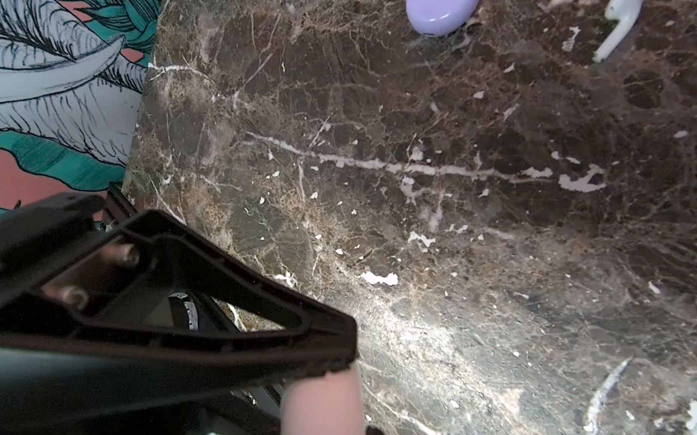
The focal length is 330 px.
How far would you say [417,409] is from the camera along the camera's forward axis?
23.7 centimetres

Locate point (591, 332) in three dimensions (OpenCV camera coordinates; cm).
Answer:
(13.3, 6.0, 19.2)

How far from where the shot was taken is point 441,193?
24.3 cm

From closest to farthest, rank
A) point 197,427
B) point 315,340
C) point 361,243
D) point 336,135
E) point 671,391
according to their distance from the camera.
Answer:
point 315,340 < point 197,427 < point 671,391 < point 361,243 < point 336,135

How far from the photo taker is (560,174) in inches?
8.19

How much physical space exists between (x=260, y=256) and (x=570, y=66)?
278mm

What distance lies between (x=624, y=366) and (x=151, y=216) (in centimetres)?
23.5

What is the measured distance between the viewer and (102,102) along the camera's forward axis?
1.672 ft

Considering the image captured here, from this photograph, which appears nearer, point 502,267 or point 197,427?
point 197,427

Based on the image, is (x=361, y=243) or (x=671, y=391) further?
(x=361, y=243)

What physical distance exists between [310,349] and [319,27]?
0.997 ft

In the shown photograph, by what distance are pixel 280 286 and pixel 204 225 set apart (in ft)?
1.11

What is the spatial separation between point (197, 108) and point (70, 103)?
0.757 feet

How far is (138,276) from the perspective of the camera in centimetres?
9.5

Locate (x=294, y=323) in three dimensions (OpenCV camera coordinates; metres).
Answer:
(-0.015, 0.028, 0.090)

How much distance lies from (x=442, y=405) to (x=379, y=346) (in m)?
0.06

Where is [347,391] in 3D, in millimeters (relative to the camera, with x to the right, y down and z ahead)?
(-1, 40, 78)

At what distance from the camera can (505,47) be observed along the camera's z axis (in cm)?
23.1

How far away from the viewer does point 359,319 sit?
0.27 metres

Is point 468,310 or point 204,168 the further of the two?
point 204,168

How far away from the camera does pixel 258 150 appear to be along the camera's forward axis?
1.154 ft

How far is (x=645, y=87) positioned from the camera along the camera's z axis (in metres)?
0.19

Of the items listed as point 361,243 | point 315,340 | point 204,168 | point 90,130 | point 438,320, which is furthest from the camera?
point 90,130
